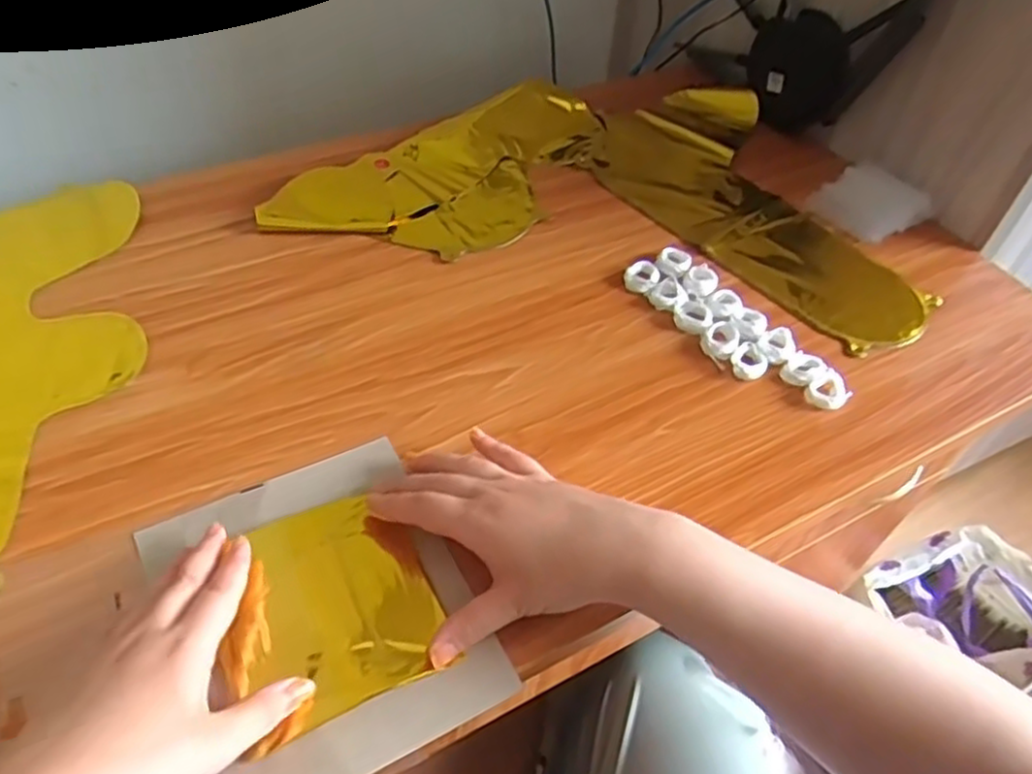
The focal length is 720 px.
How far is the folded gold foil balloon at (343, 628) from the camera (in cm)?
41.4
